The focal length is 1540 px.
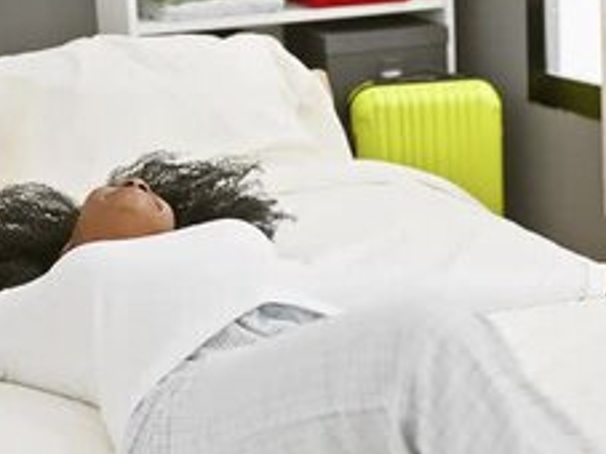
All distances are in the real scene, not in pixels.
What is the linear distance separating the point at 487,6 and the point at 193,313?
2.18 metres

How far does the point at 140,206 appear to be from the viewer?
6.63ft

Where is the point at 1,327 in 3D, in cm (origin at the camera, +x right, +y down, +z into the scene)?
(-37, 12, 197)

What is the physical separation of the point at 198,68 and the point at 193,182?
90 centimetres

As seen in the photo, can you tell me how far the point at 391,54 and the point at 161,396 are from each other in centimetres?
208

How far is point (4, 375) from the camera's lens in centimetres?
199

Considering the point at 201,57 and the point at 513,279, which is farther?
the point at 201,57

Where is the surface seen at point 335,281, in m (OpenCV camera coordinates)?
(0.04, 0.07, 1.87)

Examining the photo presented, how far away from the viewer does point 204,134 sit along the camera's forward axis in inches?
117

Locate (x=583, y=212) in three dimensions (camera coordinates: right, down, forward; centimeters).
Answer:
(63, -3, 344)

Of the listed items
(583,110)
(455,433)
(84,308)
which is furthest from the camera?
(583,110)

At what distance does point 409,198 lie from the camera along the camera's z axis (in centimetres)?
277

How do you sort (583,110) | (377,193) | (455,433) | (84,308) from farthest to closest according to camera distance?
(583,110) → (377,193) → (84,308) → (455,433)

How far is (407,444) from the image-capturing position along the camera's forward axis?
1.33 meters

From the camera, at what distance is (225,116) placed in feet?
9.87

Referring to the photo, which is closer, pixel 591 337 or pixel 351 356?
pixel 351 356

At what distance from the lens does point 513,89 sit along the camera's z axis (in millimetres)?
3645

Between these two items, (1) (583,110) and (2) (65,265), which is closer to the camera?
(2) (65,265)

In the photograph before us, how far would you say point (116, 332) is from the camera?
5.59 ft

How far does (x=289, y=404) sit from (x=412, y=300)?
0.48 feet

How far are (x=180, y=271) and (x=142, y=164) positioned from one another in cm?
65

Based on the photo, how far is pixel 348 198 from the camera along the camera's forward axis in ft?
9.08

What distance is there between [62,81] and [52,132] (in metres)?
0.12
